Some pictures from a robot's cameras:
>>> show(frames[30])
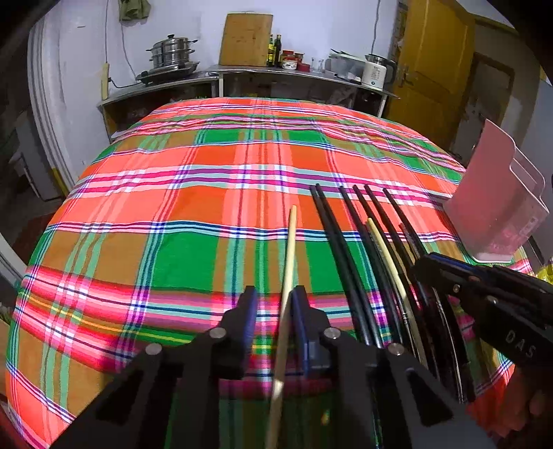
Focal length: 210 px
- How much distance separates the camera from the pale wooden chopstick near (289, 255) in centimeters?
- It's about 14.6 centimeters away.
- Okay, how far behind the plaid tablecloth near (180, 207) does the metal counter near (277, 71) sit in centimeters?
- Roughly 70.8 centimeters farther from the camera.
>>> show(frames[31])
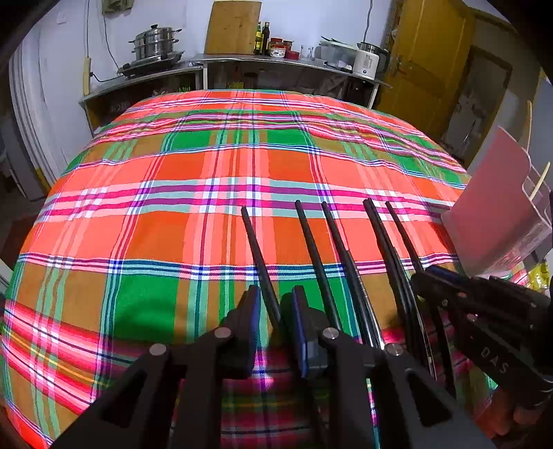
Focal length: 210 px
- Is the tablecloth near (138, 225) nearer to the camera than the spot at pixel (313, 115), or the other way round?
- Closer: the tablecloth near (138, 225)
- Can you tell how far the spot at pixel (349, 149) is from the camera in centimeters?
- It's 23.9 centimeters away.
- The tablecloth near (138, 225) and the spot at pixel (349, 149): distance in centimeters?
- Straight line: 24.5 centimeters.
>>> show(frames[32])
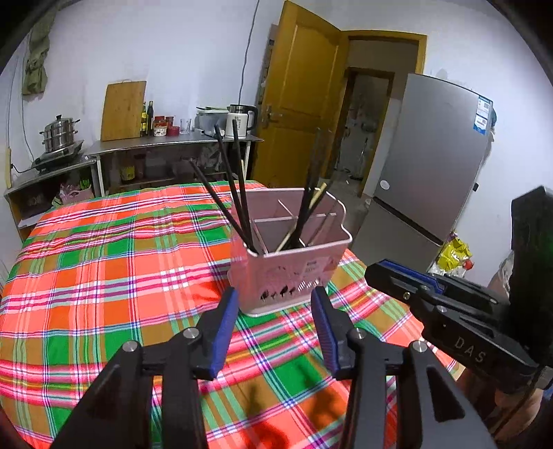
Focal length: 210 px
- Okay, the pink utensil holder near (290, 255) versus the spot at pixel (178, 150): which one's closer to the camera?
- The pink utensil holder near (290, 255) is closest.
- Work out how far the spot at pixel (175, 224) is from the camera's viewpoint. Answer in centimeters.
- Maybe 40.4 centimeters.
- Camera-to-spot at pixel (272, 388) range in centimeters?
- That's 19.5 centimeters.
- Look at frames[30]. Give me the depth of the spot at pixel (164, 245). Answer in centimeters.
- 14.1 centimeters.
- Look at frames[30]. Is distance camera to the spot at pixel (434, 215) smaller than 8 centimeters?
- no
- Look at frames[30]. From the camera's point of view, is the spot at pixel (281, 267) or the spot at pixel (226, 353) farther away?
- The farther one is the spot at pixel (281, 267).
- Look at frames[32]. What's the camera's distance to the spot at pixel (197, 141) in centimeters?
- 113.9 centimeters.
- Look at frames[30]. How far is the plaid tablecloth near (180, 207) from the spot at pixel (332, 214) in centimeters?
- Around 12.8 centimeters.
